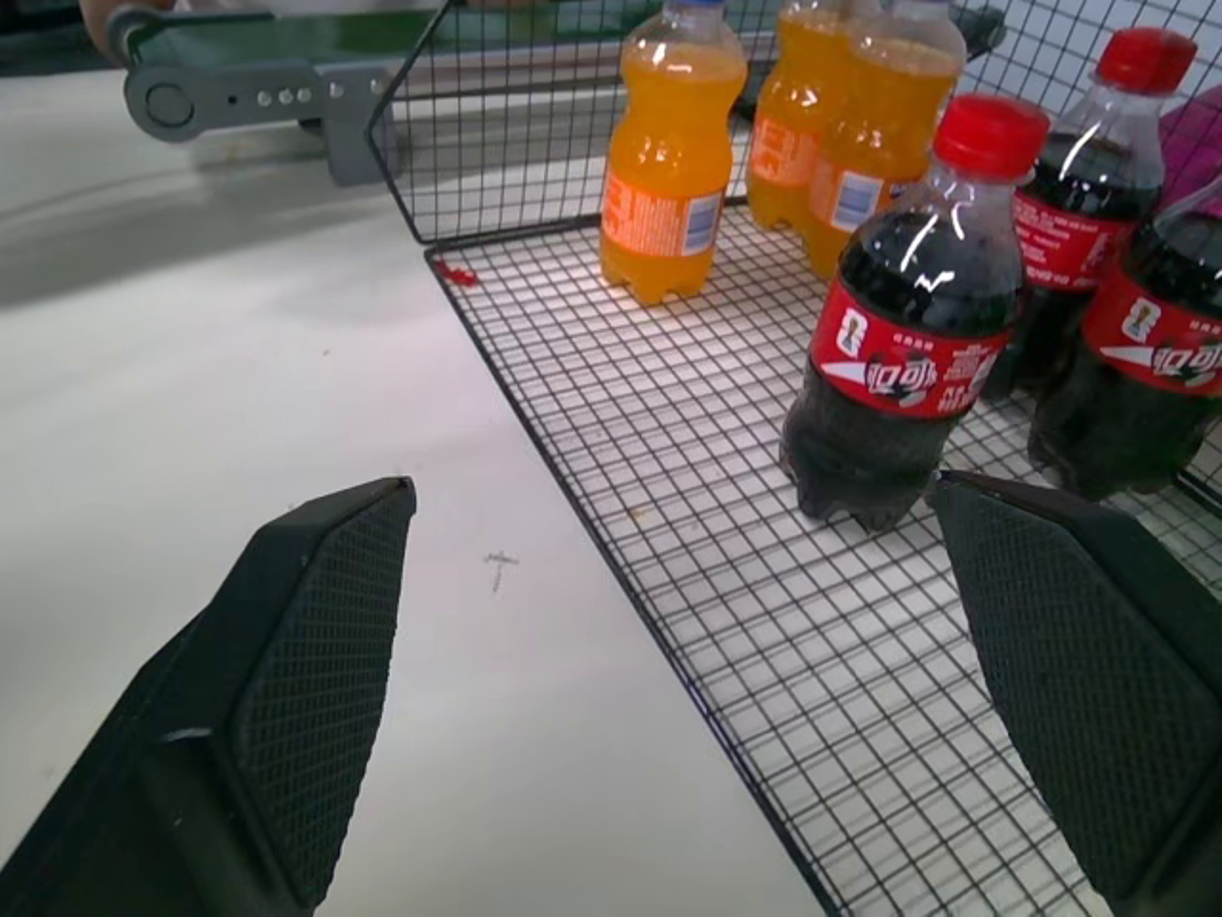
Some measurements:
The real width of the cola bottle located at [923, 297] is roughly 5.8 cm.
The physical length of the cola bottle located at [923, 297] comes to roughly 14.5 cm.
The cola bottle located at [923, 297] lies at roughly 23.5 cm from the camera.
